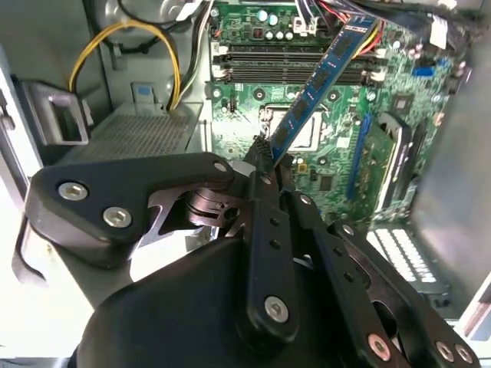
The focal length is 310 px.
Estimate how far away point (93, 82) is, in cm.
28.3
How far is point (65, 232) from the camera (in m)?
0.067
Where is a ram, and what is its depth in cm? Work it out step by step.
Location: (318, 85)
Edge pixels: (271, 149), (365, 17)
Apparent size = √((365 - 271)² + (149 - 17)²) = 162 px
Real size ≈ 7.9 cm
Depth = focal length × real size / apparent size = 310 × 7.9 / 162 = 15.1 cm
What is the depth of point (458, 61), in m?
0.281
